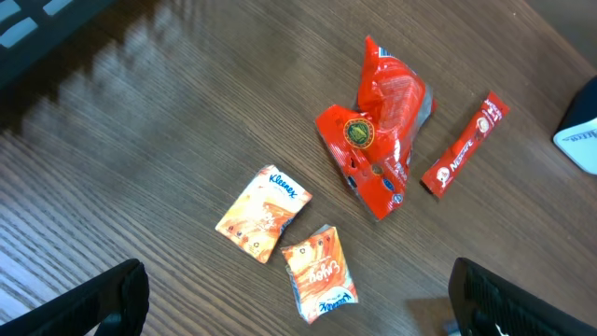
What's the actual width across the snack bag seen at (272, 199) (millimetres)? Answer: 47 mm
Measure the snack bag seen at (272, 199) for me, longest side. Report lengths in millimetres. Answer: 70 mm
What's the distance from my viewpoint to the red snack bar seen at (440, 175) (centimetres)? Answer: 32.5 cm
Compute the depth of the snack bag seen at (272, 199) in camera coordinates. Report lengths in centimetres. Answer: 25.7 cm
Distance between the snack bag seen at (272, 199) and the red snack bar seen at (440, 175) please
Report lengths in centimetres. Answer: 18.9 cm
